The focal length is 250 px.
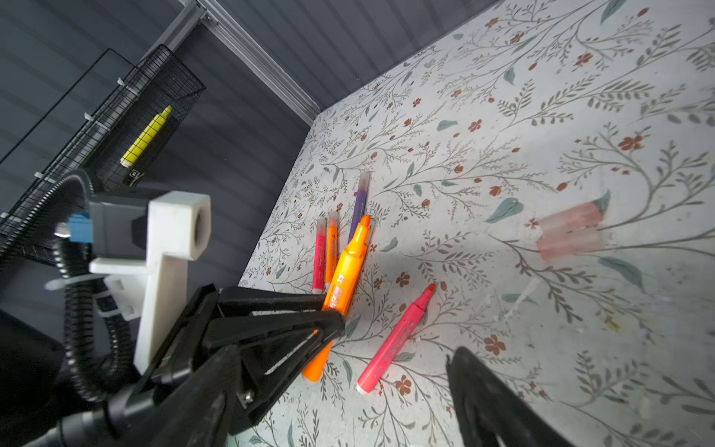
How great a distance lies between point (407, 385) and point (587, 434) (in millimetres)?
120

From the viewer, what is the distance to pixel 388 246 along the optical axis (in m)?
0.320

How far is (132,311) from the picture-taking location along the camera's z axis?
0.143 m

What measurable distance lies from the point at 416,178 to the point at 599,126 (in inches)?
7.00

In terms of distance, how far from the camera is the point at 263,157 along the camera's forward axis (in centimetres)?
71.0

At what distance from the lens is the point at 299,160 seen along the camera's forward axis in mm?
696

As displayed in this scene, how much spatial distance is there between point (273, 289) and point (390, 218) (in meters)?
0.267

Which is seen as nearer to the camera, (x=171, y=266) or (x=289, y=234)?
(x=171, y=266)

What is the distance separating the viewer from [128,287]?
0.138 meters

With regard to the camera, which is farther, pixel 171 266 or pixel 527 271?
pixel 527 271

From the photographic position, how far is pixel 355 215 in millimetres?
378

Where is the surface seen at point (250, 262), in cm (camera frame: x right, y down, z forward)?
(-23.4, 9.8, 60.9)

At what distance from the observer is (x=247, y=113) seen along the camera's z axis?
68.9cm

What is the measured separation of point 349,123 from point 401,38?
0.193 meters

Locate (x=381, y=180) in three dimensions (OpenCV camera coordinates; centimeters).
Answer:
(5.4, -5.7, 39.4)

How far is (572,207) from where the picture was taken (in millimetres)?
192

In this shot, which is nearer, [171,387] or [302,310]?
[171,387]
